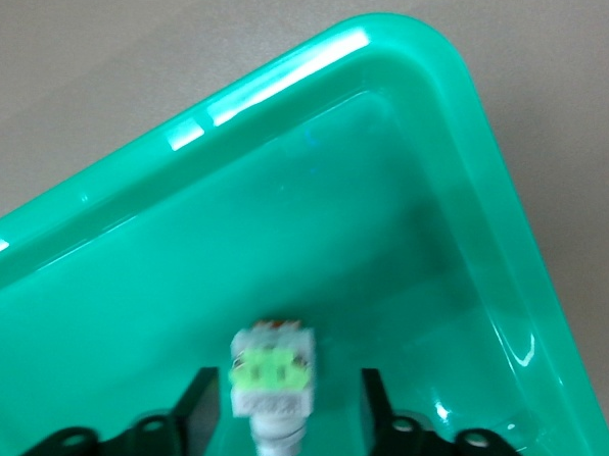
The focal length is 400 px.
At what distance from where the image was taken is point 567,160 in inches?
7.06

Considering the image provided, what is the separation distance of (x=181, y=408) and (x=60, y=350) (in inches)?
5.06

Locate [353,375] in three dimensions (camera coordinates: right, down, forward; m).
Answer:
(0.026, 0.081, 0.213)

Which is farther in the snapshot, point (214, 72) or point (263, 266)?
point (263, 266)

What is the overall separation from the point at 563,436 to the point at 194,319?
0.198 meters

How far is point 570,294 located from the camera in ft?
0.641

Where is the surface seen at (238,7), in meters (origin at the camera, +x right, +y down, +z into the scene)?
(-0.028, -0.093, 0.169)

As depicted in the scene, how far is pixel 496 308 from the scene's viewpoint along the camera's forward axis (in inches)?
7.46

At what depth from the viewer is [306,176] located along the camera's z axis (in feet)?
0.610

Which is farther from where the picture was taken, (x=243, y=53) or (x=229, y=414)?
(x=229, y=414)

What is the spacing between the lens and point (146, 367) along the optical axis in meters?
0.215

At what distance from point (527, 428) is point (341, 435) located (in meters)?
0.104

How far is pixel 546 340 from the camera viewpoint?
170mm

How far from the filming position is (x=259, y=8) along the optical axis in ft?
0.555

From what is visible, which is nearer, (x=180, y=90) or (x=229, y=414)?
(x=180, y=90)

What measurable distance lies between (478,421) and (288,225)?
0.506 ft

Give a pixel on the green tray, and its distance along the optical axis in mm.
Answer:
(413, 193), 186 mm

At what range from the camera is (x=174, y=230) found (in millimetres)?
195
